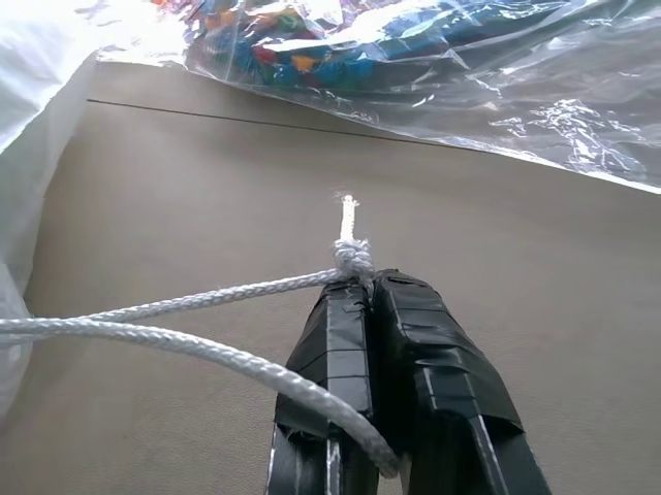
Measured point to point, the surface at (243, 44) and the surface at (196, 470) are 21.1 cm apart.
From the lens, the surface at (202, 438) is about 12.5 cm away.
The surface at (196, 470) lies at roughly 11.9 cm from the camera.
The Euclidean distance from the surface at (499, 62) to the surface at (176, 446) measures 21.4 cm.
